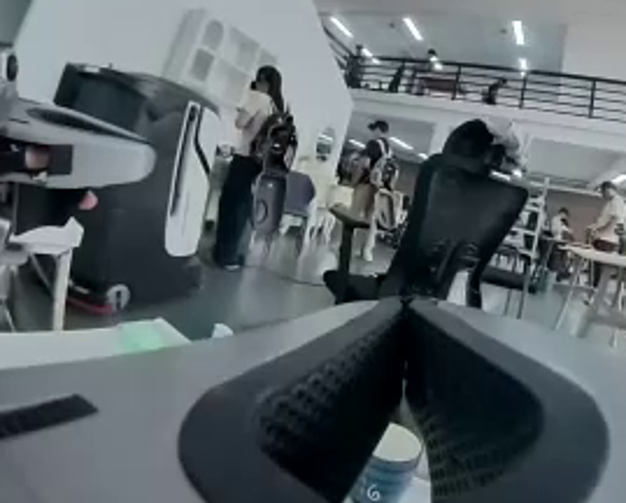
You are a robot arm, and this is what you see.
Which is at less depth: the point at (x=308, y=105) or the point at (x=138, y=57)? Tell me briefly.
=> The nearer one is the point at (x=138, y=57).
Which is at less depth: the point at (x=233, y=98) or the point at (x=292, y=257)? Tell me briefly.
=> The nearer one is the point at (x=233, y=98).
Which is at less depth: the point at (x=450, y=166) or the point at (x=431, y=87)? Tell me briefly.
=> The nearer one is the point at (x=450, y=166).
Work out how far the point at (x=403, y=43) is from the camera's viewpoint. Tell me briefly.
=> Roughly 6.6 metres from the viewpoint.
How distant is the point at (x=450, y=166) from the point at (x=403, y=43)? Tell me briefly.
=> 7.2 metres
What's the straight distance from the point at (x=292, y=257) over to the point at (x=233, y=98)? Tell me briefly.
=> About 1.7 metres, straight-line.
